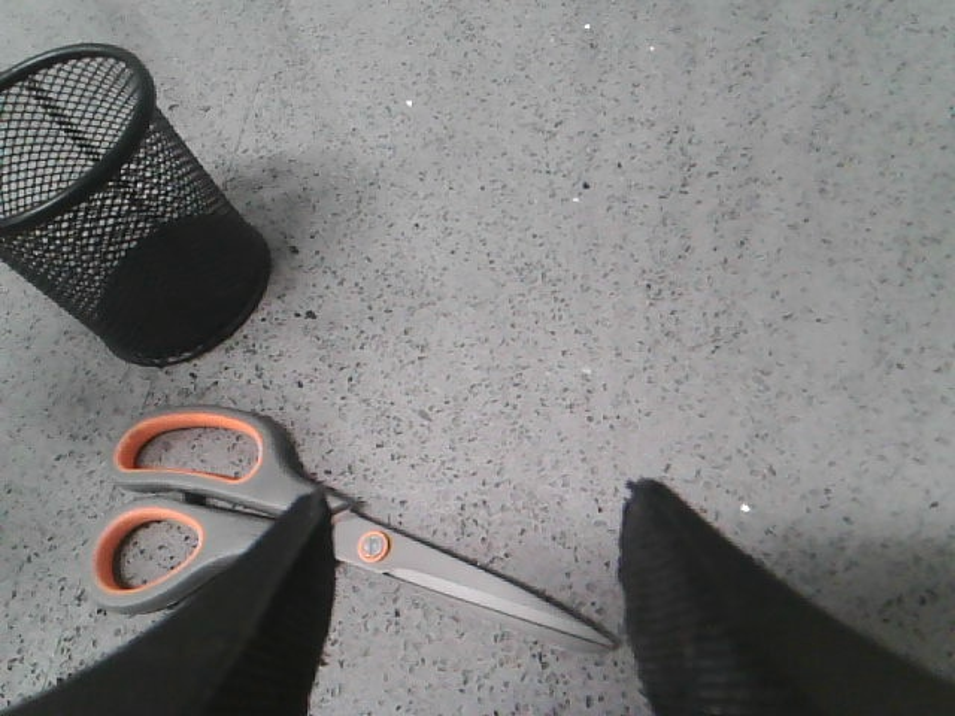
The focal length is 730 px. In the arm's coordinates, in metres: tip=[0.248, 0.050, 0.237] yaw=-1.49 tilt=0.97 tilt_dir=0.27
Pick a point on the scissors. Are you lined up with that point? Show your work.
Scissors: at (369, 545)
Spot straight below the gripper: (599, 672)
Gap right in the image ≈ -0.070 m
Gap up in the image ≈ 0.041 m
Image right, in the arm's axes = (cos(yaw), sin(yaw)) = (cos(-1.49), sin(-1.49)) = (0.081, -0.997)
Image up, in the arm's axes = (-sin(yaw), cos(yaw)) = (0.997, 0.081)
Move = gap right · image right + gap up · image up = -0.070 · (0.081, -0.997) + 0.041 · (0.997, 0.081) = (0.035, 0.073) m
Target = tip + move = (0.248, 0.050) + (0.035, 0.073) = (0.283, 0.123) m
Distance to move = √(0.035² + 0.073²) = 0.081 m
Lined up (within 0.02 m)? 0.081 ≥ 0.02, so no
